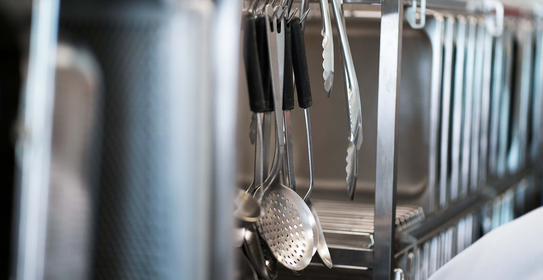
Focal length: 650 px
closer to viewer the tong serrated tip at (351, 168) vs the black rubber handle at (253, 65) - the black rubber handle
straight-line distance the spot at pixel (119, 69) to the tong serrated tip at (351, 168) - 44 centimetres
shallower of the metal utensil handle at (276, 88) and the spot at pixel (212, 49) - the spot at pixel (212, 49)
